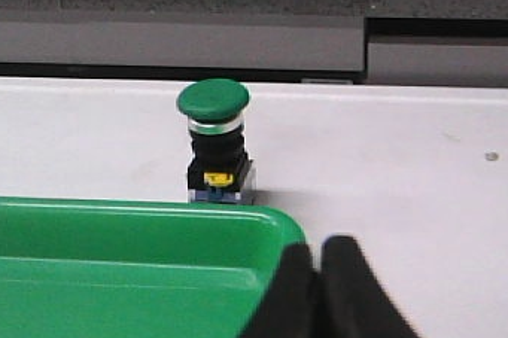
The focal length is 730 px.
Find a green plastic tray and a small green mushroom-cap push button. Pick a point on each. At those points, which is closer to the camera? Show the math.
Green plastic tray: at (21, 332), depth ≈ 34.3 cm
Small green mushroom-cap push button: at (213, 99), depth ≈ 38.2 cm
Compare the depths: 34.3 < 38.2
Closer to the camera: green plastic tray
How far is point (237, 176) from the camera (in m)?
0.39
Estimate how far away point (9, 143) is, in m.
0.50
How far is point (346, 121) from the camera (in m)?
0.51
